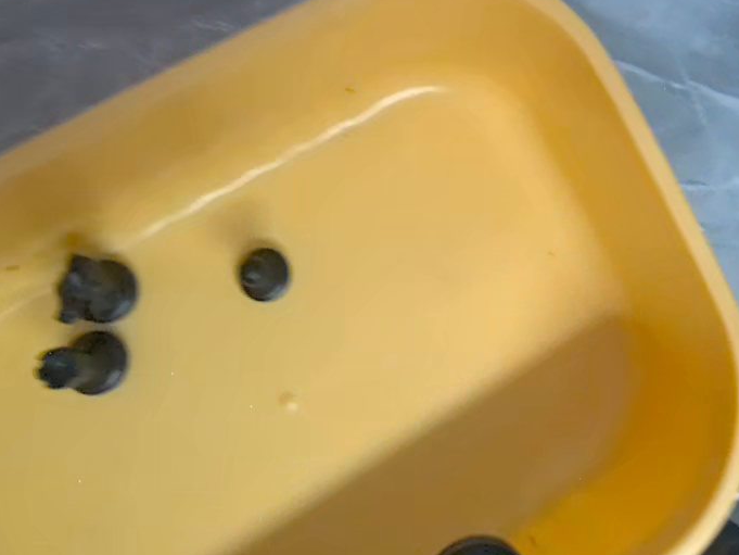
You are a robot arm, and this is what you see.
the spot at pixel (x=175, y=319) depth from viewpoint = 250 mm
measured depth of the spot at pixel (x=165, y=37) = 255 mm
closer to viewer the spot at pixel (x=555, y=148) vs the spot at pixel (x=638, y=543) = the spot at pixel (x=638, y=543)
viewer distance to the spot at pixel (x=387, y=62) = 228 mm
